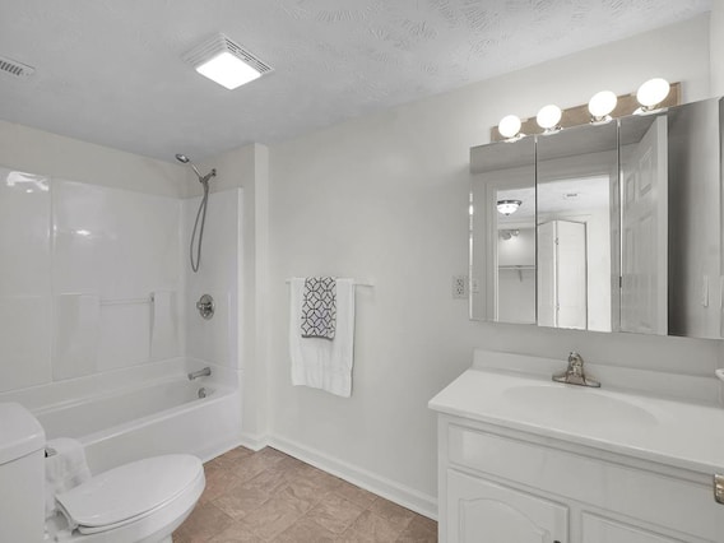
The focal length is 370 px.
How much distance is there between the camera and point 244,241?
269 centimetres

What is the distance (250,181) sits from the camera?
2636 millimetres

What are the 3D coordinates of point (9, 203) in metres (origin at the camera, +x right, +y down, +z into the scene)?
(-2.13, -0.41, 2.12)

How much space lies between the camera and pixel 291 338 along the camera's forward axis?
2.43m

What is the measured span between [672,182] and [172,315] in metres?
3.23

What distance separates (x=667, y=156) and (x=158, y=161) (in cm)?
321

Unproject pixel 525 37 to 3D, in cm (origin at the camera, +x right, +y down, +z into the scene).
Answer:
(66, -94, 151)

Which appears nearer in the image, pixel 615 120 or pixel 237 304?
pixel 615 120

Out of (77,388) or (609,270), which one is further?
(77,388)

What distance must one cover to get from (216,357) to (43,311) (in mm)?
1137

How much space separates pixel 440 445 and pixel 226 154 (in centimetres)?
251

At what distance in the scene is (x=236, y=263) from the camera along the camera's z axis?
2701 mm

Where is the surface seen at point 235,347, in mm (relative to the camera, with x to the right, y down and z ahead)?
(-955, 568, 2705)

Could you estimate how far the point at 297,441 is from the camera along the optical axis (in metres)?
2.52

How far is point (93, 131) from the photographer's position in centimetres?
230

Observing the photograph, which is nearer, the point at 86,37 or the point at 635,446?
the point at 635,446

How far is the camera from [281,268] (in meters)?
2.61

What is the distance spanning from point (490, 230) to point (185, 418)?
2188 mm

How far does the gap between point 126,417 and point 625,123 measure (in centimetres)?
339

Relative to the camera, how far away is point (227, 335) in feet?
9.01

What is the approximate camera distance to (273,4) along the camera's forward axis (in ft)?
4.15

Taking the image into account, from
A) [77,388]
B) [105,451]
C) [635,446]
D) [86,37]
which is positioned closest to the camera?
[635,446]

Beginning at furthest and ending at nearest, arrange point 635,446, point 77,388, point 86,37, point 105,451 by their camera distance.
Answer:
point 77,388 → point 105,451 → point 86,37 → point 635,446
